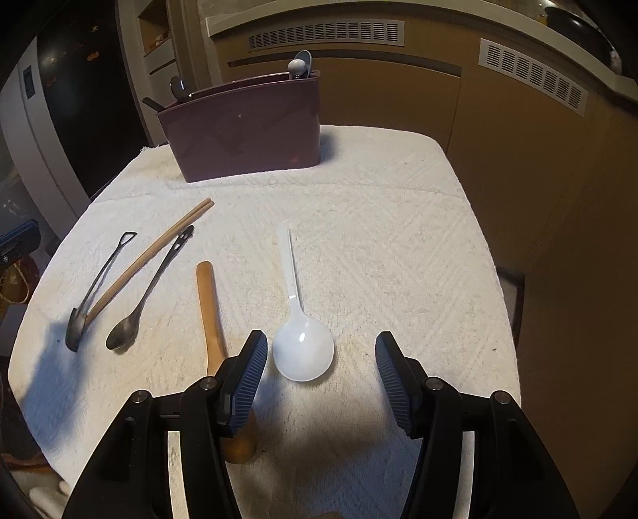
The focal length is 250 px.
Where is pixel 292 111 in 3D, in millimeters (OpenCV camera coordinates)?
(-27, -159, 209)

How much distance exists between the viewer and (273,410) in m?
0.12

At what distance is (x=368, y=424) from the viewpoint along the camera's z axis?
0.11 meters

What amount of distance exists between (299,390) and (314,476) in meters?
0.05

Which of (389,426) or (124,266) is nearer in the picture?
(389,426)

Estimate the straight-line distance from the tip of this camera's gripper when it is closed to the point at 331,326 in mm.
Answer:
21

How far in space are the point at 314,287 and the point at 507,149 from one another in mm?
643

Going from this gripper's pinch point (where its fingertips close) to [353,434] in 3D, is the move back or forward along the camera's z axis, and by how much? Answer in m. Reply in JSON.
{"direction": "back", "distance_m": 0.020}

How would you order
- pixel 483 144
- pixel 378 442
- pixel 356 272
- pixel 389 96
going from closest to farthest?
pixel 378 442, pixel 356 272, pixel 483 144, pixel 389 96

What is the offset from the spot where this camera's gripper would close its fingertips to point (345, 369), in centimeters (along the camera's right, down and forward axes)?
(1.4, 2.0, 0.3)

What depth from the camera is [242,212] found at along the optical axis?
0.22 metres

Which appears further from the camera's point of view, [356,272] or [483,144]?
[483,144]

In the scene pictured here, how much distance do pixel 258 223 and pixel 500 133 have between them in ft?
2.07

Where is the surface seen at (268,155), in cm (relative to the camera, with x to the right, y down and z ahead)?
(-5.7, -12.9, 25.0)

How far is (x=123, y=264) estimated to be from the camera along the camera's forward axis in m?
0.19

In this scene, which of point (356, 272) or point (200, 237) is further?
point (200, 237)

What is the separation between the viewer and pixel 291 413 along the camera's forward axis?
0.12m

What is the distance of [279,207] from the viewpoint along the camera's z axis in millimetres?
222

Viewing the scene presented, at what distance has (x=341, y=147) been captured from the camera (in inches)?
11.45

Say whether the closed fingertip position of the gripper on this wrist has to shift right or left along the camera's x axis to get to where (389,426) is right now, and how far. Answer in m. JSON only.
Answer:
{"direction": "right", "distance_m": 0.036}

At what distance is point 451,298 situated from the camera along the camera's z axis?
0.506 feet

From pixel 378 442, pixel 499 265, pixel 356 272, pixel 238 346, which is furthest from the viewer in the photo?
pixel 499 265

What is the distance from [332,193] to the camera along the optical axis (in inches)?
9.01

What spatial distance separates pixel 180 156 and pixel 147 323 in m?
0.20

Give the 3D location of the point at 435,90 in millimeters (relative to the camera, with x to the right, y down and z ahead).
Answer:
(295, -461, 449)

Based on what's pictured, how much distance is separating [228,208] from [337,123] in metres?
0.65

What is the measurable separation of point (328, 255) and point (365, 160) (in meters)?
0.15
